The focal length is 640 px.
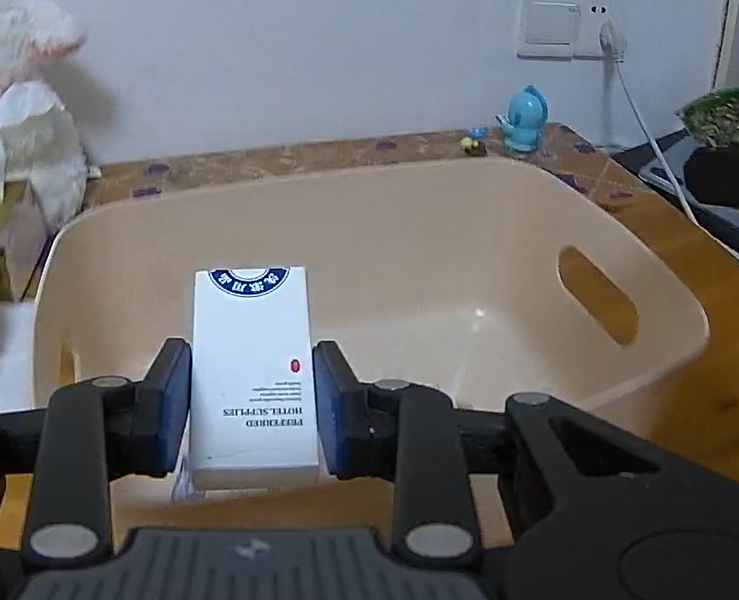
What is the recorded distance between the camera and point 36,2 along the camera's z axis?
1.478 ft

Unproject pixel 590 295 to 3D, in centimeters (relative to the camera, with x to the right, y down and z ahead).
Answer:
(15.3, 0.1, 42.4)

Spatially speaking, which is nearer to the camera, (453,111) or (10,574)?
(10,574)

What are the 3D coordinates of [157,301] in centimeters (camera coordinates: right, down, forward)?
(-12.7, 0.3, 37.1)

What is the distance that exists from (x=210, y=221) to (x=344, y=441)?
0.272 meters

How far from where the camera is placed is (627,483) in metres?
0.075

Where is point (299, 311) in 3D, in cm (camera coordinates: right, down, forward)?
(-1.8, 0.3, 16.1)

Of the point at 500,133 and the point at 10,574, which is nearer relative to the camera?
the point at 10,574

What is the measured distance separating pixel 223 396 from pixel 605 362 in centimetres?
27.3

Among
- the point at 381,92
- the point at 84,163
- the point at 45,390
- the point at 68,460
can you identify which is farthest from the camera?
the point at 381,92

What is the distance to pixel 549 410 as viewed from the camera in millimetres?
101

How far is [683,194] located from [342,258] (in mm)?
531

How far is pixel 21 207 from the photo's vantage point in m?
0.447

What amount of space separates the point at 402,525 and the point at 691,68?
3.239 feet

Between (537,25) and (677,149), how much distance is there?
29.2cm

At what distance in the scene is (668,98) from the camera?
2.811 ft

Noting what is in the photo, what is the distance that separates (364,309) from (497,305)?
0.316ft

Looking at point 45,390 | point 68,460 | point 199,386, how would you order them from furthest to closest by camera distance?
1. point 45,390
2. point 199,386
3. point 68,460

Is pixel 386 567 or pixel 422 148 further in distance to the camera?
pixel 422 148

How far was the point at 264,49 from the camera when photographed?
2.029ft

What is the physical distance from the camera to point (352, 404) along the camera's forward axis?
0.377 ft

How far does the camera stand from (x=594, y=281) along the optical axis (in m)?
0.422

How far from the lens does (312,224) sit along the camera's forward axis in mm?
386
